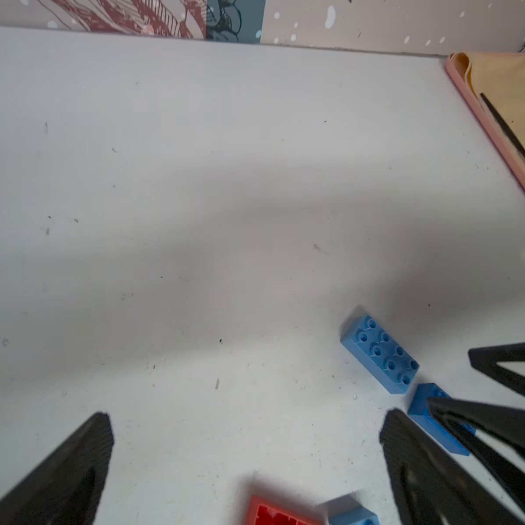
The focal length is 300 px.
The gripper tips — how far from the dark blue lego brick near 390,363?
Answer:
approximately 212 mm
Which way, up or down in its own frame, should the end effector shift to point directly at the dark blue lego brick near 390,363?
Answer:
down
